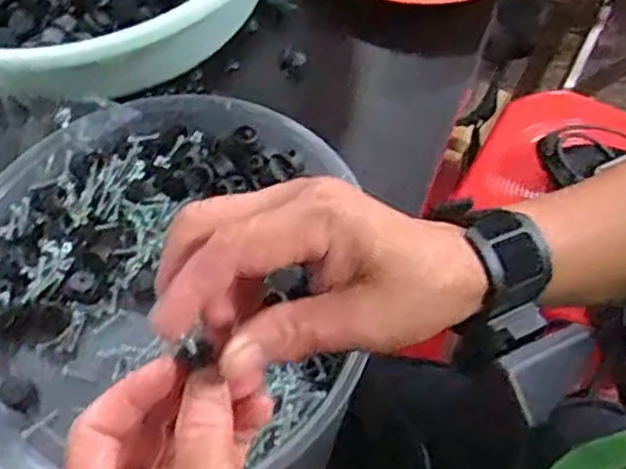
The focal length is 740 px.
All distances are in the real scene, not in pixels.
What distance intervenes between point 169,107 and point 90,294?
12.2 cm

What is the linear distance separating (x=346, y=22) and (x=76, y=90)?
0.198 meters

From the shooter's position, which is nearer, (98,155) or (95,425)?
(95,425)

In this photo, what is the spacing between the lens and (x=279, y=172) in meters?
0.432

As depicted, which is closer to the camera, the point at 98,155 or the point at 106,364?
the point at 106,364

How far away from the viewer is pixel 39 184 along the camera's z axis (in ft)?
1.448

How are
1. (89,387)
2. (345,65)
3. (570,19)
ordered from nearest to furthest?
(89,387) → (345,65) → (570,19)

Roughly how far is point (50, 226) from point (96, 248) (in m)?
0.033

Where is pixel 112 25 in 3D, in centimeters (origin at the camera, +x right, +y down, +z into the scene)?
(-12.0, -12.5, 43.7)

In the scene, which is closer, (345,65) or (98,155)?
(98,155)

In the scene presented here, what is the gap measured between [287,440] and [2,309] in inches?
6.71

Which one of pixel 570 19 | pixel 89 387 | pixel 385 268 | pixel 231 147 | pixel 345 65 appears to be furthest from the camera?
pixel 570 19

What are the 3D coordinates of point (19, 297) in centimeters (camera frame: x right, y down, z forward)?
(-16.3, 3.5, 41.7)

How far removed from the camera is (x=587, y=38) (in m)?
1.507

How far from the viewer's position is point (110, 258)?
42.2cm

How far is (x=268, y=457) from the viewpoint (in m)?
0.375

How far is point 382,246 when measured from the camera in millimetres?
276

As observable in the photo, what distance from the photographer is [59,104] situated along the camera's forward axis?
1.509 ft

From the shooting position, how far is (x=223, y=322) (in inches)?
12.42

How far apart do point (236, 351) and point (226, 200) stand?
0.059 meters

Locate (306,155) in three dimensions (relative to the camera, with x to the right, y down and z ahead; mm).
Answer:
(-4, -47, 432)

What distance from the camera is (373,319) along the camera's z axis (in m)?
0.283
